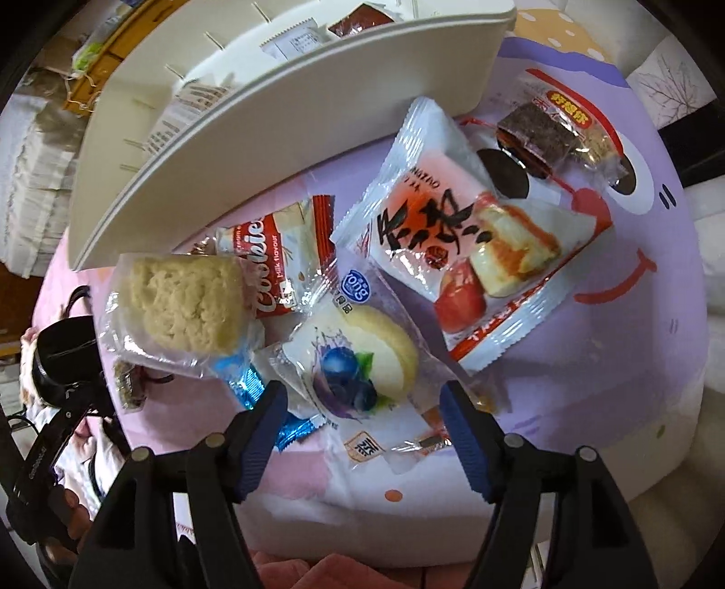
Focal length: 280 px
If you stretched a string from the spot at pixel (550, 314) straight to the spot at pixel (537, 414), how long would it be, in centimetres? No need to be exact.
7cm
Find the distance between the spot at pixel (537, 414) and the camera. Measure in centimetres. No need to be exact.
15cm
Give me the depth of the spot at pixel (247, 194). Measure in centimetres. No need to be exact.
16cm
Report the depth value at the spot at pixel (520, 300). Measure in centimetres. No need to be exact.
11cm
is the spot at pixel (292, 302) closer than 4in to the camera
No
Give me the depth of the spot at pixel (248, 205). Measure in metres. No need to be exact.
0.18m
